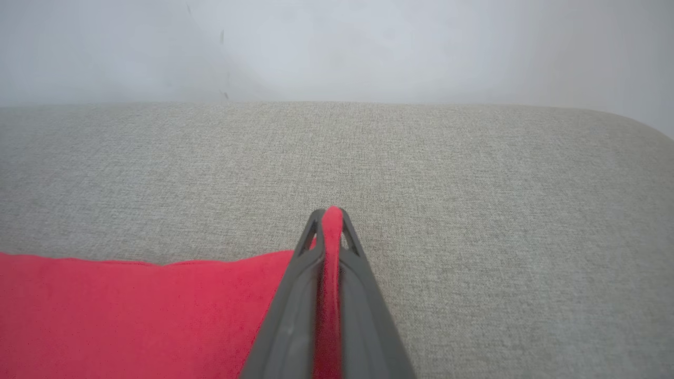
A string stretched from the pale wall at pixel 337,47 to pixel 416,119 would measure 20.6 cm.
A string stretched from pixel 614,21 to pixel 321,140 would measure 41.3 cm.
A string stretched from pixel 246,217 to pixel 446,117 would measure 18.5 cm.
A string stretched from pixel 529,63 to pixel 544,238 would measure 33.3 cm.
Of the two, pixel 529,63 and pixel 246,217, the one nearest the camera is pixel 246,217.
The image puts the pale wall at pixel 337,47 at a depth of 35.0 cm.
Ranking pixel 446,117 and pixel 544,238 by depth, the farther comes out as pixel 446,117.
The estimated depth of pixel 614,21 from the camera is 29.4 cm.
